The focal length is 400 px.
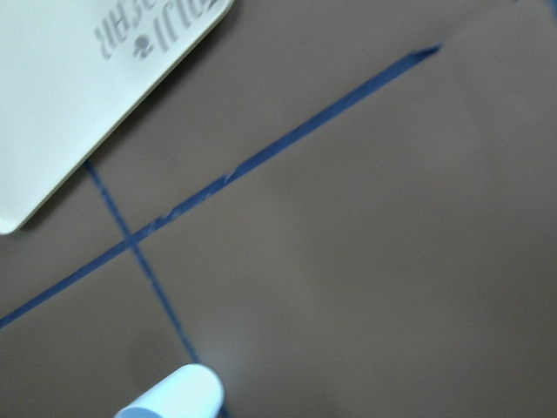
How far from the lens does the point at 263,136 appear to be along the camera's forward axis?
0.34 metres

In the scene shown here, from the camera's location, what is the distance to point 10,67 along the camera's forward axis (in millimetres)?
412

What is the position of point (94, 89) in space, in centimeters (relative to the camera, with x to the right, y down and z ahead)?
(-17.7, -11.3, 38.5)

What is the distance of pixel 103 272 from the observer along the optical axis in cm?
42.3

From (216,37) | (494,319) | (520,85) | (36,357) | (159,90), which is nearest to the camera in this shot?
(520,85)

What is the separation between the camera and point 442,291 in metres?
0.32

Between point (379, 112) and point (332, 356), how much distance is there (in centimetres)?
21.4

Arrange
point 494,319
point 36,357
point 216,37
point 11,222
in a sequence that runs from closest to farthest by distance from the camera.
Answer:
1. point 494,319
2. point 216,37
3. point 11,222
4. point 36,357

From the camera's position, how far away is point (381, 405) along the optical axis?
354 millimetres

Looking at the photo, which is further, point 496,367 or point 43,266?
point 43,266

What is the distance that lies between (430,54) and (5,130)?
426 millimetres

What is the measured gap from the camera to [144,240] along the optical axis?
399 mm

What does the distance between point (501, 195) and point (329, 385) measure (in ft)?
0.72

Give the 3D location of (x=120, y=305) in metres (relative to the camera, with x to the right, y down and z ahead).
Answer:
(-0.167, 0.103, 0.423)

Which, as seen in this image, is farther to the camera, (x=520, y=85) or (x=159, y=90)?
(x=159, y=90)

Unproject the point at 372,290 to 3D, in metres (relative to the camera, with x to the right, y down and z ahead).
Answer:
(0.078, 0.070, 0.338)

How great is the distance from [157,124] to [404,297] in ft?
0.87

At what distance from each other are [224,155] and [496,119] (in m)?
0.22

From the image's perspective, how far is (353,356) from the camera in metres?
0.35

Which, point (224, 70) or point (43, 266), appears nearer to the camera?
point (224, 70)

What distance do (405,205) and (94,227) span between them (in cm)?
30.7

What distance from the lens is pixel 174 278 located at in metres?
0.40

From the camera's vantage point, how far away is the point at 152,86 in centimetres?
35.7
